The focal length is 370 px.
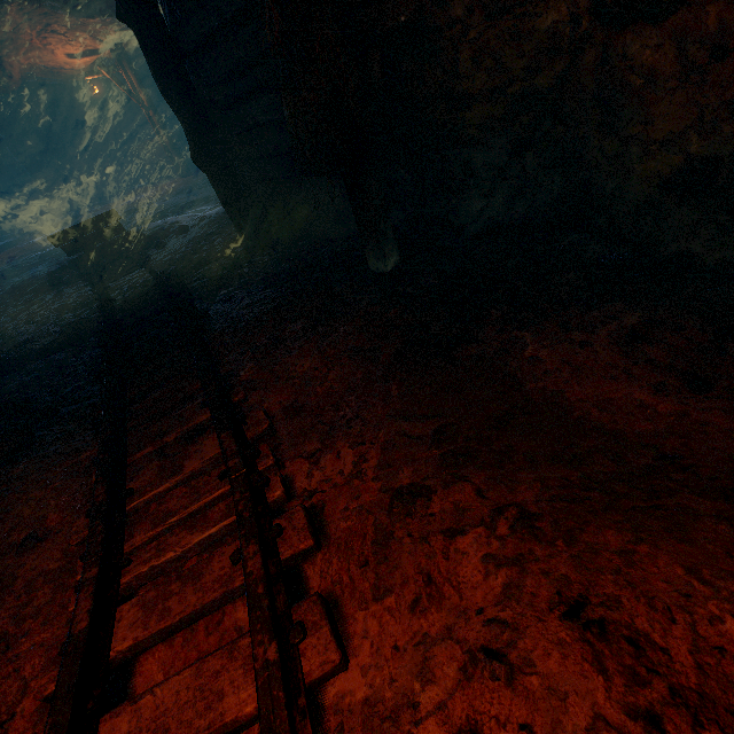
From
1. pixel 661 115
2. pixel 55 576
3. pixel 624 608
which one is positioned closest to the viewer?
pixel 624 608

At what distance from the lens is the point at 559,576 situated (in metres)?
1.16

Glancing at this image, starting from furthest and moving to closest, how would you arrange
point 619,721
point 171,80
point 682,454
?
1. point 171,80
2. point 682,454
3. point 619,721

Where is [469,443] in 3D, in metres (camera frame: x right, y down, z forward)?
(0.52, 0.38, 1.85)

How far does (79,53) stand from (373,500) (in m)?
19.5

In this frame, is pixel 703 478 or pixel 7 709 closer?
pixel 703 478

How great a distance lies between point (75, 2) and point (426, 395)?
14224 millimetres

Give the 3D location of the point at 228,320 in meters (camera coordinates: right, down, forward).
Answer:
(-1.28, -0.43, 3.41)

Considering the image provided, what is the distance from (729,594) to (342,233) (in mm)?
4450

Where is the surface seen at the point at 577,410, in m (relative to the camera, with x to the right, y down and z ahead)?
(1.05, 0.22, 1.84)

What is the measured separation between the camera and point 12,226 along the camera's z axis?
2567 centimetres

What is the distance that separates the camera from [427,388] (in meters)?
2.26

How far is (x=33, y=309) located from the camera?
5902mm

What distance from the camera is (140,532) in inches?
72.2

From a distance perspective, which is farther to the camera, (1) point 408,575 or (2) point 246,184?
(2) point 246,184

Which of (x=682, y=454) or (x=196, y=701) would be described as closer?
(x=196, y=701)

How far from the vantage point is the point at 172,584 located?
157cm

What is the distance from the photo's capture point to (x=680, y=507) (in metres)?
1.25

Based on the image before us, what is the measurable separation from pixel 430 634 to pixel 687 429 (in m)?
1.37

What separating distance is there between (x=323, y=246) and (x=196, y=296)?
5.44 feet

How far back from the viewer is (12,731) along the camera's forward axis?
1.45 metres

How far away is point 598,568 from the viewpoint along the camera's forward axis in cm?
115

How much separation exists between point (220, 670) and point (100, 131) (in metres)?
28.3
